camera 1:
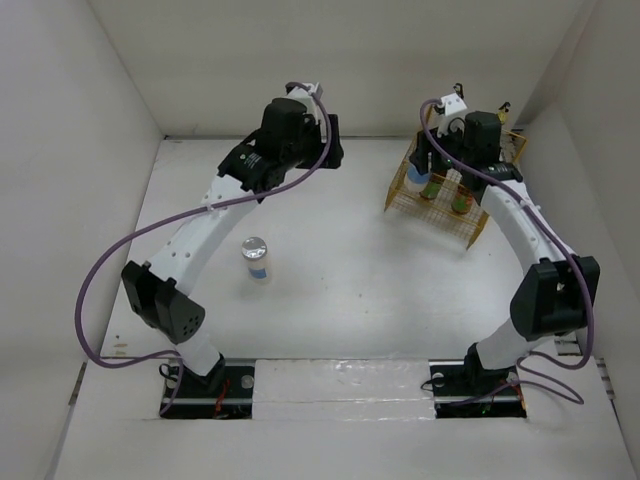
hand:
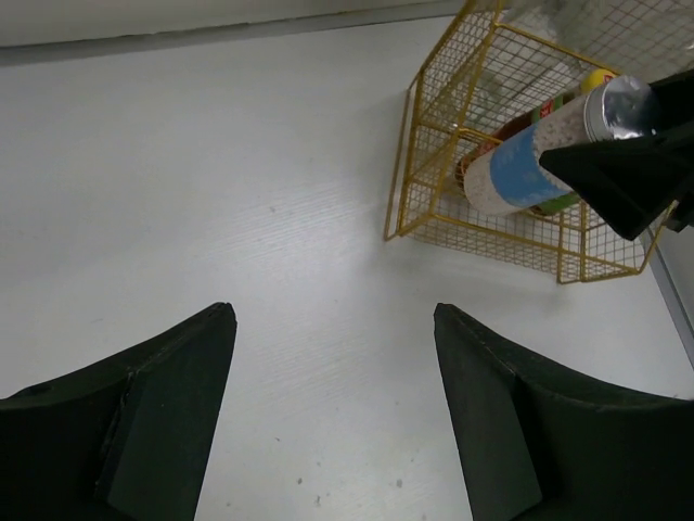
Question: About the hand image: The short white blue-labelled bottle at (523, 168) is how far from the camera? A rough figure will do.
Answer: 32 centimetres

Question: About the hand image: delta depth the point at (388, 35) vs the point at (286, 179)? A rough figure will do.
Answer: 8 centimetres

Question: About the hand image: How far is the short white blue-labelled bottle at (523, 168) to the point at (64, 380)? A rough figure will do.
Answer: 32 centimetres

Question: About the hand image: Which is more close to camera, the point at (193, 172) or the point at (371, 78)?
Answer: The point at (193, 172)

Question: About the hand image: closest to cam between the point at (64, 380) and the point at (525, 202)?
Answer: The point at (64, 380)

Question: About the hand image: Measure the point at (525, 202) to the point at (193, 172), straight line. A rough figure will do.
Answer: 33 centimetres

